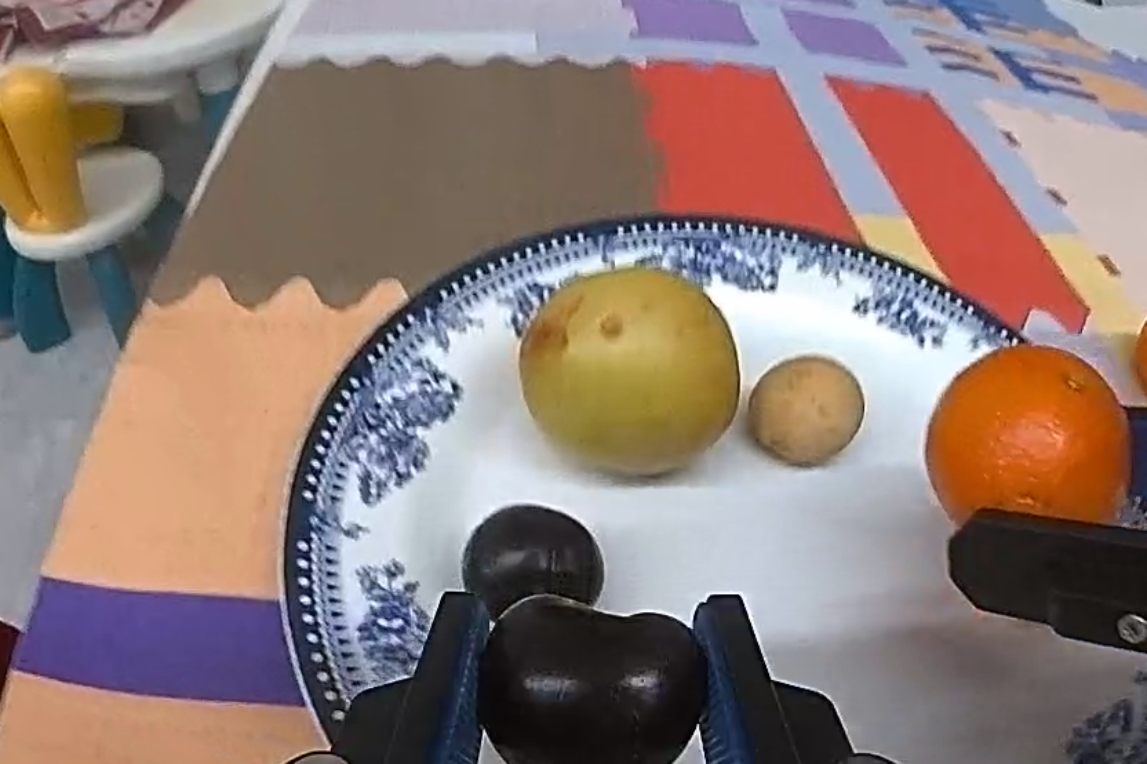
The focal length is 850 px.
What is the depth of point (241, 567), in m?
0.177
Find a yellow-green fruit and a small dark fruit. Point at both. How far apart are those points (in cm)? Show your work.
Yellow-green fruit: pixel (626, 359), depth ≈ 17.4 cm
Small dark fruit: pixel (587, 702), depth ≈ 10.0 cm
Offset in the image plane ≈ 4.7 cm
Depth offset = 17.4 - 10.0 = 7.4 cm
Total distance = √(offset in the image plane² + depth offset²) = √(4.7² + 7.4²) = 8.8 cm
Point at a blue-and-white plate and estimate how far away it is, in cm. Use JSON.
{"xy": [1031, 727], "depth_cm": 15.8}
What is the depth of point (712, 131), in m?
0.330
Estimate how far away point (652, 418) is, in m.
0.178
